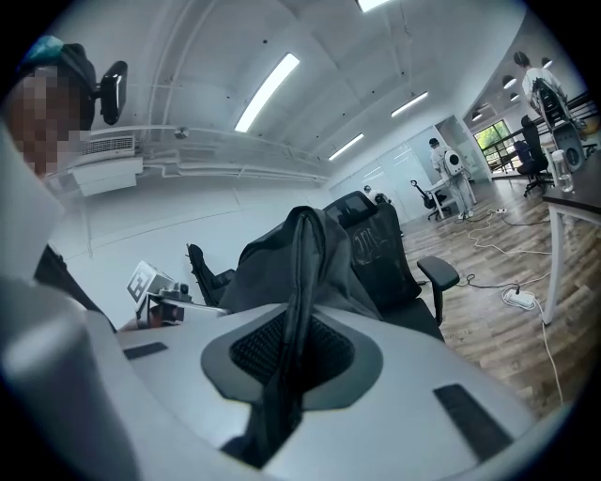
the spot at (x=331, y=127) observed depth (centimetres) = 362.7
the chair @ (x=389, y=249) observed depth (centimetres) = 71.7
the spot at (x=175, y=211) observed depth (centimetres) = 180.4
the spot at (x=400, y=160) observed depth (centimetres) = 361.4
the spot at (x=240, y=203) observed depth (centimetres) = 274.7
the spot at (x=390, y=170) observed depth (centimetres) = 389.7
